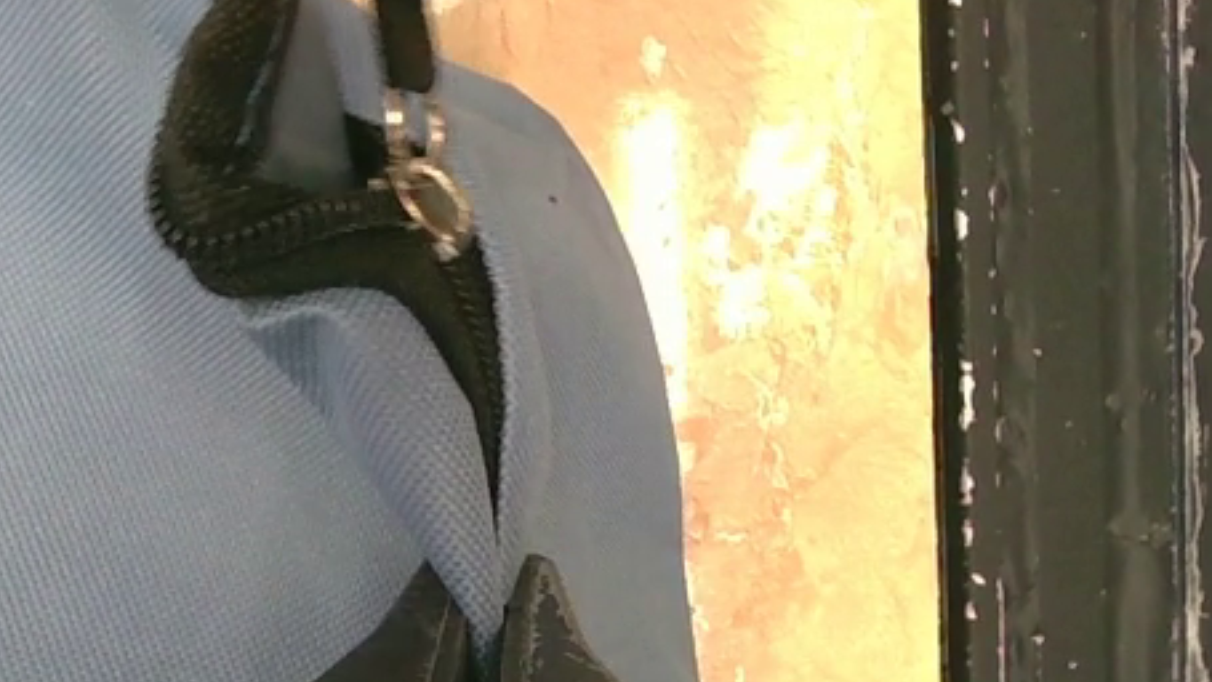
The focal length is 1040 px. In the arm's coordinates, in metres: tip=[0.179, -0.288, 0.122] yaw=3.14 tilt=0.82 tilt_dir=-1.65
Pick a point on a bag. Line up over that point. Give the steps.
Bag: at (91, 416)
Going straight down, the gripper lands at: (481, 494)
Offset right in the image ≈ -0.055 m
Offset up in the image ≈ 0.024 m
Image right, in the arm's axes = (cos(yaw), sin(yaw)) = (cos(3.14), sin(3.14)) = (-1.000, 0.002)
Image up, in the arm's axes = (-sin(yaw), cos(yaw)) = (-0.002, -1.000)
Move = offset right * image right + offset up * image up = -0.055 * (-1.000, 0.002) + 0.024 * (-0.002, -1.000) = (0.055, -0.024) m
Goal = tip + move = (0.179, -0.288) + (0.055, -0.024) = (0.234, -0.312) m
Distance to move = sqrt(0.055^2 + (-0.024)^2) = 0.060 m
Lined up before the move (within 0.02 m)? 0.060 >= 0.02, so no
